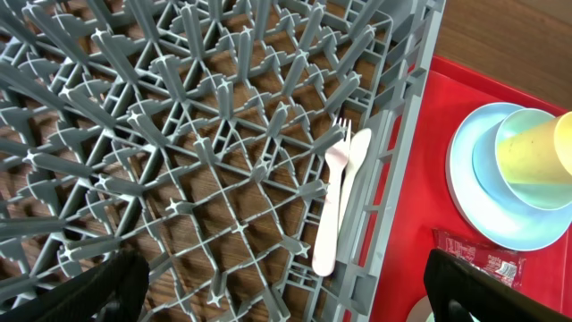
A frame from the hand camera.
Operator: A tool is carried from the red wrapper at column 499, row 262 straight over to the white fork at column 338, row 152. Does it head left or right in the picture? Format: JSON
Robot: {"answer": "left"}
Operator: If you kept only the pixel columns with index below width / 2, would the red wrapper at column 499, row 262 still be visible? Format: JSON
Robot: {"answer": "no"}
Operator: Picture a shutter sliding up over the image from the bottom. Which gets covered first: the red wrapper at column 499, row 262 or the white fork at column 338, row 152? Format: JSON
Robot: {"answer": "the red wrapper"}
